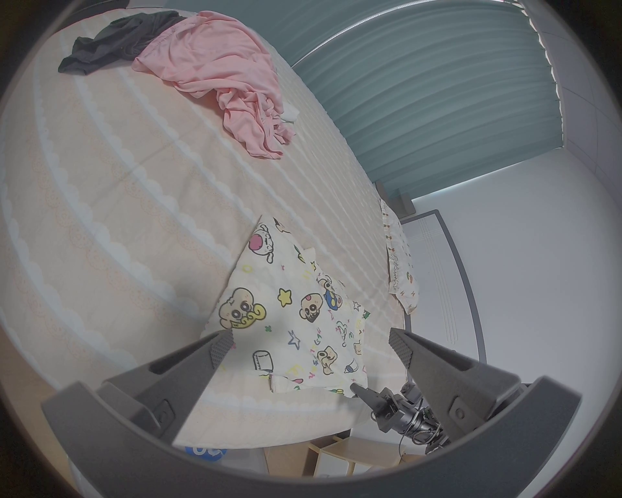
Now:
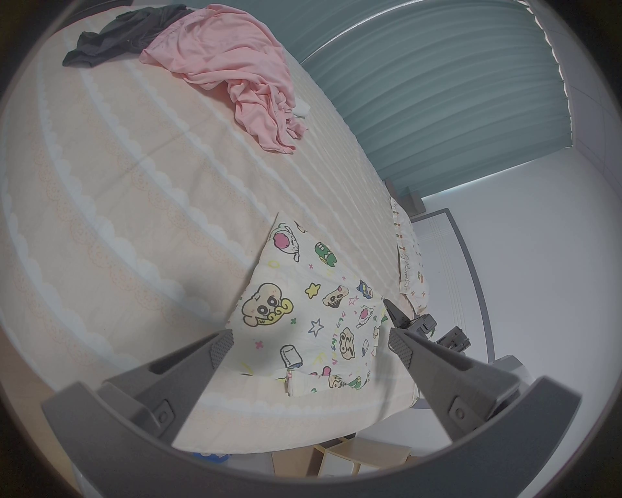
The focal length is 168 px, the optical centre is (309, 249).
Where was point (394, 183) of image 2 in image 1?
[384, 185]
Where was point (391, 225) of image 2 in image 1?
[380, 227]
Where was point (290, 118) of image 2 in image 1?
[278, 123]
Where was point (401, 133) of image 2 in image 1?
[391, 136]
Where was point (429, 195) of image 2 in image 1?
[419, 197]
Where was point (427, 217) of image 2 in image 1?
[416, 219]
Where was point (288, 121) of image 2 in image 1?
[276, 126]
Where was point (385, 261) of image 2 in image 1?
[374, 262]
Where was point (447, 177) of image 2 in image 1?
[437, 179]
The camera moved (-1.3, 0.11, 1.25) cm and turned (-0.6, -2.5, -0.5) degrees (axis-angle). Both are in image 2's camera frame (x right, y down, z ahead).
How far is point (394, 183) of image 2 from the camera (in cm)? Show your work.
Same point in image 1: (384, 185)
Lens distortion: too large to triangulate
Estimated depth ≈ 153.8 cm
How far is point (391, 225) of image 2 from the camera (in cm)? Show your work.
Same point in image 1: (380, 227)
Lens distortion: small
With the camera's turn undone = (380, 227) rotated by (0.6, 2.5, 0.5) degrees = (389, 225)
Parallax in x = 389 - 391 = -2 px, too small to triangulate
Estimated depth ≈ 93.7 cm
